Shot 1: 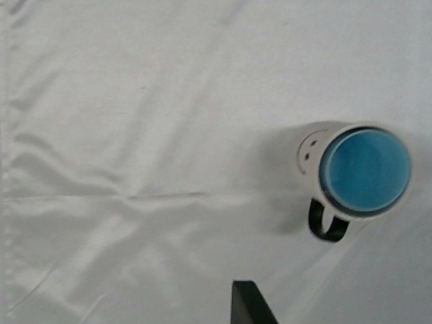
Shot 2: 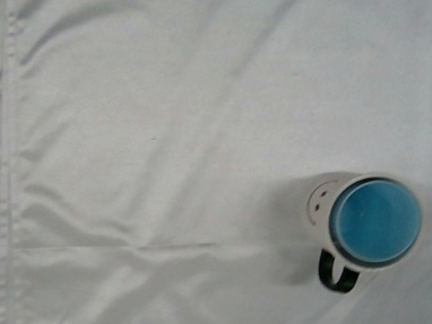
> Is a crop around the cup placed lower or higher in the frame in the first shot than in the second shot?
Higher.
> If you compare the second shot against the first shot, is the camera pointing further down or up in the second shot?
Up.
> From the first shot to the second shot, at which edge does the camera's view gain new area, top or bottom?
Top.
